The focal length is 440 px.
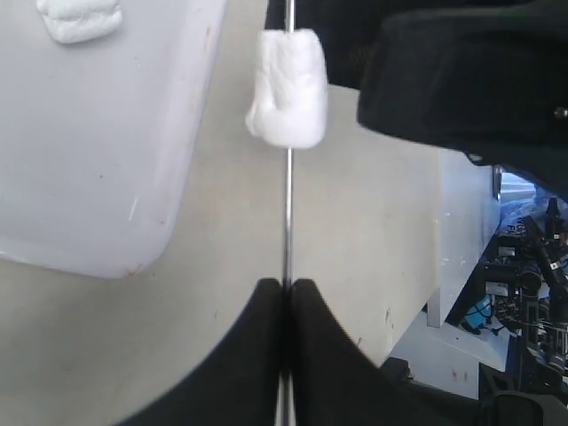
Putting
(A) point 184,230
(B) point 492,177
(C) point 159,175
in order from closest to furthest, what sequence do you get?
1. (C) point 159,175
2. (A) point 184,230
3. (B) point 492,177

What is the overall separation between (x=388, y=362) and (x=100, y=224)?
1.492 feet

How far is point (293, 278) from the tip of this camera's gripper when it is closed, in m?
0.23

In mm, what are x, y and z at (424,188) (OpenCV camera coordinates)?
(241, -8, 743)

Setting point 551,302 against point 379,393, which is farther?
point 551,302

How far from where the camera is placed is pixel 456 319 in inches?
63.59

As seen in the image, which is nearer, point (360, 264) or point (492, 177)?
point (360, 264)

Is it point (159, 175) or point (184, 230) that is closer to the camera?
point (159, 175)

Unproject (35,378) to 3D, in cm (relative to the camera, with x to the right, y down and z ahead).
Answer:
(-9.3, 7.0, 16.6)

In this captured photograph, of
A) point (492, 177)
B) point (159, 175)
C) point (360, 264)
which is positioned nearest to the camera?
point (159, 175)

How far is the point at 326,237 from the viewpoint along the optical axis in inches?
15.64

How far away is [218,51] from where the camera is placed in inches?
10.22

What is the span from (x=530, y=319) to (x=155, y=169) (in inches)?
58.90

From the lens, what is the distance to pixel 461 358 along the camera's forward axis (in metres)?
1.56

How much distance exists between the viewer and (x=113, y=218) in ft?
0.63

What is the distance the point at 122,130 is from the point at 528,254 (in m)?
1.50

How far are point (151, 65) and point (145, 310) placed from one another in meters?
0.12

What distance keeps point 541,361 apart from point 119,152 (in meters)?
1.53

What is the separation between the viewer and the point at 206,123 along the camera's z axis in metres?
0.25

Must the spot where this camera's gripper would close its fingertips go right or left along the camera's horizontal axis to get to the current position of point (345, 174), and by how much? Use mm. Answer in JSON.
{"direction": "right", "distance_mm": 62}

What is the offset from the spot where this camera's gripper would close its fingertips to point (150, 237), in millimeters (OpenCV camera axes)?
(-64, -11, 86)

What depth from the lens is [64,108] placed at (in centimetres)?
17.5

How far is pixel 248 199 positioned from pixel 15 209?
5.93 inches

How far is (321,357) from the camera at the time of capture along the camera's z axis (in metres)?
0.08

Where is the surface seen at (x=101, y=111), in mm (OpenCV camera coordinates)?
(-78, -35, 189)

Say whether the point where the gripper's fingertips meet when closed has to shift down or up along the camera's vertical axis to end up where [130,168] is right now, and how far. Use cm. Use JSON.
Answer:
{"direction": "up", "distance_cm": 4.3}

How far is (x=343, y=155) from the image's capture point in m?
0.43
